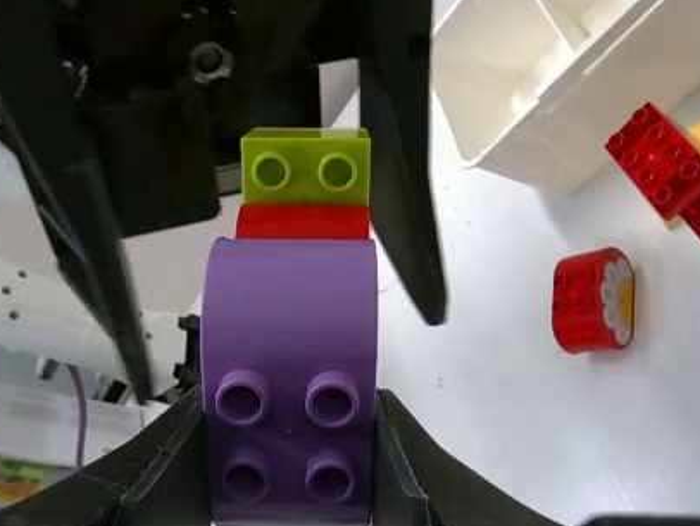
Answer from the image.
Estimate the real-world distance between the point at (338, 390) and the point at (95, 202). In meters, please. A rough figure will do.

0.10 meters

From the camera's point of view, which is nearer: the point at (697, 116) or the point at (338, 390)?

the point at (338, 390)

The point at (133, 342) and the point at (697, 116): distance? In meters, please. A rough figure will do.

0.38 meters

